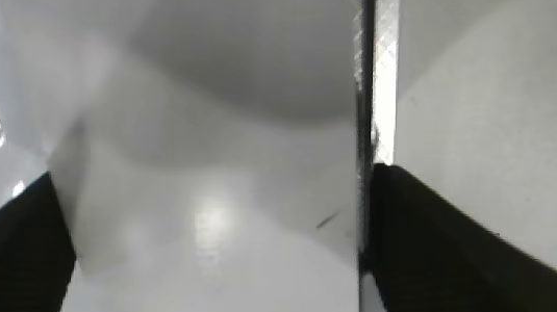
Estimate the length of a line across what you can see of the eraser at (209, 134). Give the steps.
True size ~ 5.3 cm
Edge pixels: (68, 134), (355, 134)
Size in the image = 355 - 68 = 287 px
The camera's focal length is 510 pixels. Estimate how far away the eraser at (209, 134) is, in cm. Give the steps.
Depth = focal length * true size / size in the image = 510 * 5.3 / 287 = 9.4 cm
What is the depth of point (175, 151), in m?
0.096
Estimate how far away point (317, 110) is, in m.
0.090
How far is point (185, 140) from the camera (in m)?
0.095
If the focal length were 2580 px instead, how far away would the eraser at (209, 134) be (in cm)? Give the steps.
Depth = focal length * true size / size in the image = 2580 * 5.3 / 287 = 47.6 cm
